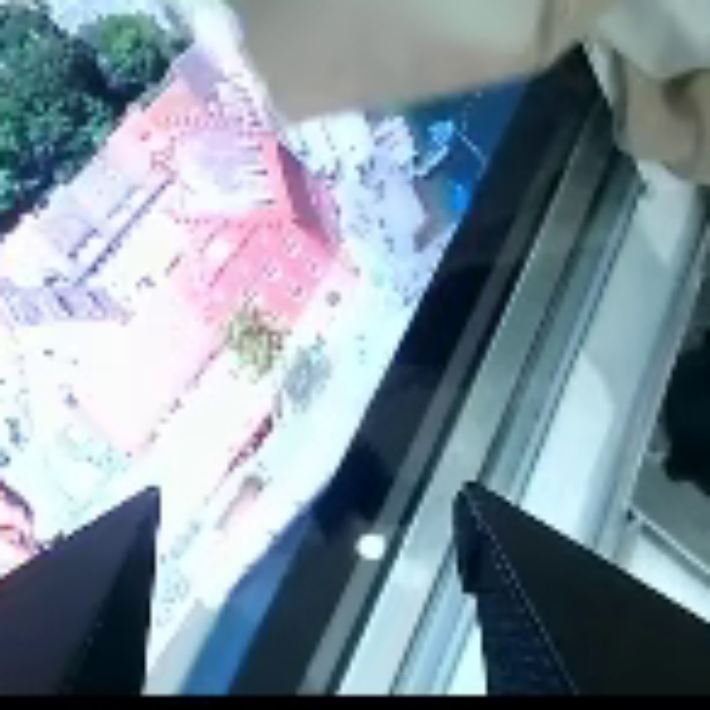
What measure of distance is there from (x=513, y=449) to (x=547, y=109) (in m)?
0.214

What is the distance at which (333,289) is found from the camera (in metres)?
0.584

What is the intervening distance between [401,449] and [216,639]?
135 mm

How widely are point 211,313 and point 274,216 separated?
64 mm

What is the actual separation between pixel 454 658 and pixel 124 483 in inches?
7.53

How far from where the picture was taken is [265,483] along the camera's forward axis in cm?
54.2

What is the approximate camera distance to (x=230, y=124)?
56.8 centimetres

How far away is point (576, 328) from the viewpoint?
0.665 meters

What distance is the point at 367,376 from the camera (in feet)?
1.922

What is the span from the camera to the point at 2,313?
486 mm

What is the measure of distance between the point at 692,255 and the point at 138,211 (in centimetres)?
37.1

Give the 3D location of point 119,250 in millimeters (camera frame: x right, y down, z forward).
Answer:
(-105, -47, 521)

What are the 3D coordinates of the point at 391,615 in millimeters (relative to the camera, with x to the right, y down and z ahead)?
(17, 125, 565)

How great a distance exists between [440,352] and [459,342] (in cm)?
1.5

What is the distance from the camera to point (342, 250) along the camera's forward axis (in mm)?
593

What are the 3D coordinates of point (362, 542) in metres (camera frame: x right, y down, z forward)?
(0.004, 0.090, 0.565)

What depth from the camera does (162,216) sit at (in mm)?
537

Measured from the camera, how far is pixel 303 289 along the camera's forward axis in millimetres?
574
